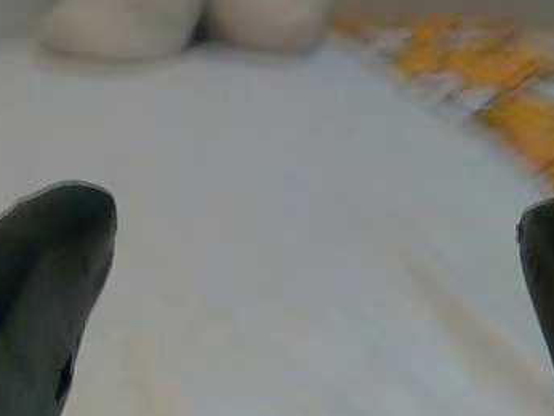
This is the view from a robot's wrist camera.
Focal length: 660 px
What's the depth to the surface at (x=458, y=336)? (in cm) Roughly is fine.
~47 cm
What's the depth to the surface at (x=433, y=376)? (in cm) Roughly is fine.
~44 cm
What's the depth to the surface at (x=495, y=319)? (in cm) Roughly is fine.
~49 cm
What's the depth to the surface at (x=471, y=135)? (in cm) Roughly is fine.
~80 cm
